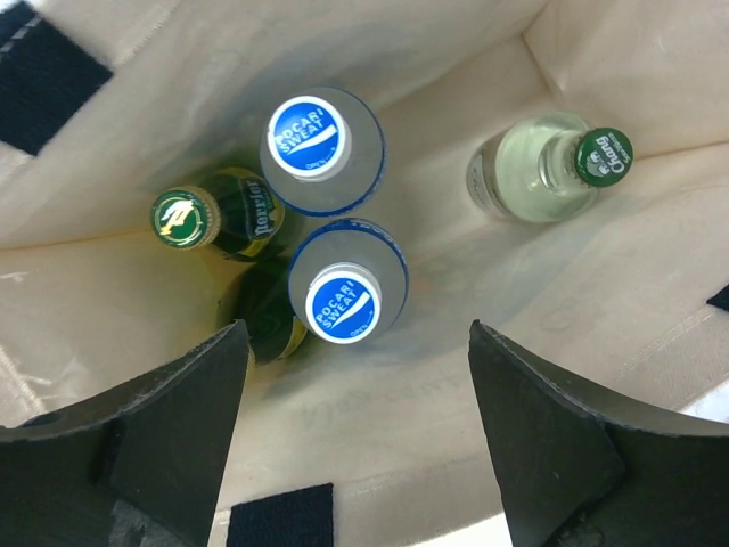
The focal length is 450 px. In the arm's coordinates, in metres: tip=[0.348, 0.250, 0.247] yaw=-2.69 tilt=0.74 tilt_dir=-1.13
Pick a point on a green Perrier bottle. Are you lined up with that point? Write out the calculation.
Green Perrier bottle: pixel (277, 331)
Where the gripper would land if lowered straight down: (357, 319)
Error right in the picture ≈ -0.047 m
Error up in the picture ≈ -0.025 m
Picture right, in the arm's axes = (cos(yaw), sin(yaw)) = (cos(-2.69), sin(-2.69)) = (-0.900, -0.436)
Picture up, in the arm's axes = (-sin(yaw), cos(yaw)) = (0.436, -0.900)
Move = error right * picture right + error up * picture up = -0.047 * (-0.900, -0.436) + (-0.025) * (0.436, -0.900) = (0.031, 0.043) m
Target = tip + move = (0.348, 0.250) + (0.031, 0.043) = (0.379, 0.293) m
Length of the move = sqrt(0.031^2 + 0.043^2) = 0.053 m
Lined up (within 0.02 m)? 0.053 >= 0.02, so no
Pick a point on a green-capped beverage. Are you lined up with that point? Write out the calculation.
Green-capped beverage: pixel (540, 171)
Where the gripper would land if lowered straight down: (357, 319)
Error right in the picture ≈ 0.098 m
Error up in the picture ≈ 0.064 m
Picture right, in the arm's axes = (cos(yaw), sin(yaw)) = (cos(-2.69), sin(-2.69)) = (-0.900, -0.436)
Picture up, in the arm's axes = (-sin(yaw), cos(yaw)) = (0.436, -0.900)
Move = error right * picture right + error up * picture up = 0.098 * (-0.900, -0.436) + 0.064 * (0.436, -0.900) = (-0.060, -0.100) m
Target = tip + move = (0.348, 0.250) + (-0.060, -0.100) = (0.288, 0.150) m
Length of the move = sqrt((-0.060)^2 + (-0.100)^2) = 0.117 m
Lined up (within 0.02 m)? 0.117 >= 0.02, so no
